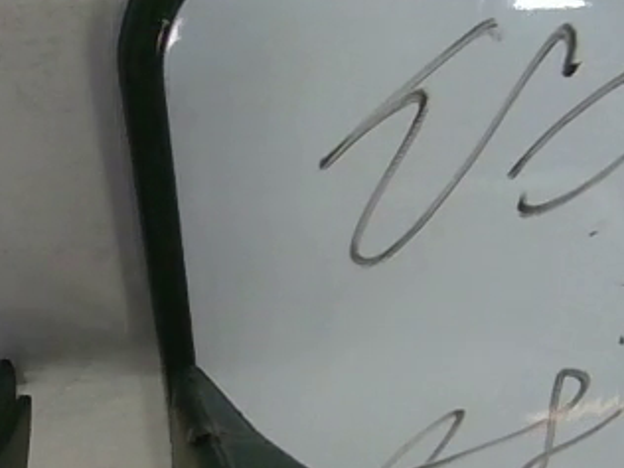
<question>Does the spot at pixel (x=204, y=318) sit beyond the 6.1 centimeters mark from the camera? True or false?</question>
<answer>true</answer>
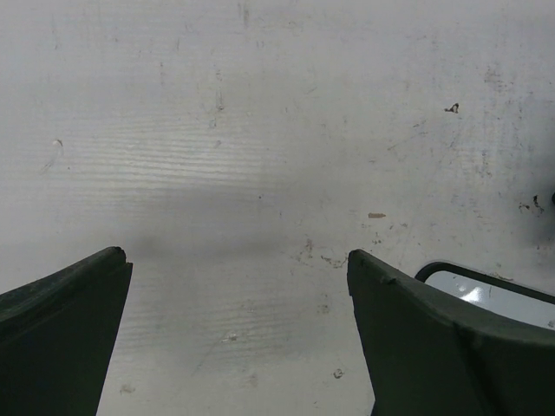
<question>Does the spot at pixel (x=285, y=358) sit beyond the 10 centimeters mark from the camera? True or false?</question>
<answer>true</answer>
